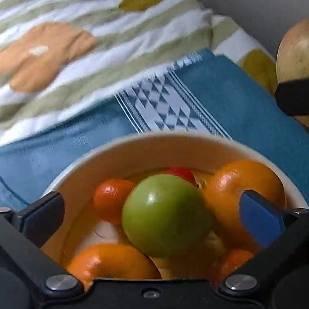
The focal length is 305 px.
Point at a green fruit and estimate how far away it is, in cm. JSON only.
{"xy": [167, 216], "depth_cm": 17.0}
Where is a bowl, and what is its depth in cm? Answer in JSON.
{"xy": [116, 147], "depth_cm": 24.1}
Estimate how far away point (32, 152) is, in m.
0.284
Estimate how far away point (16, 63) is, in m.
0.707
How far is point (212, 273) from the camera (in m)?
0.175
